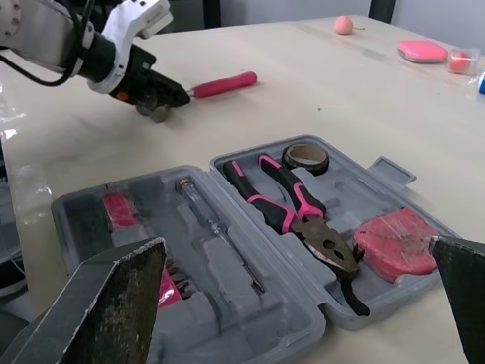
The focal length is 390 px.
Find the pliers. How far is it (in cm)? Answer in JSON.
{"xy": [324, 241], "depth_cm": 26.9}
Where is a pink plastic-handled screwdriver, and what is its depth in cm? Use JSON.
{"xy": [220, 86], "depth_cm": 49.9}
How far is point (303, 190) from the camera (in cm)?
30.9
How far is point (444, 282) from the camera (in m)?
0.096
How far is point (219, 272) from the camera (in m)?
0.248
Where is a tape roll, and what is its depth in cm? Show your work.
Pixel: (311, 157)
Endpoints: (284, 151), (328, 163)
Apparent span = √((328 - 284)² + (163 - 151)²) = 46 px
Real span ≈ 4.1 cm
Distance from the camera = focal length × real span / apparent span = 390 × 4.1 / 46 = 34.8 cm
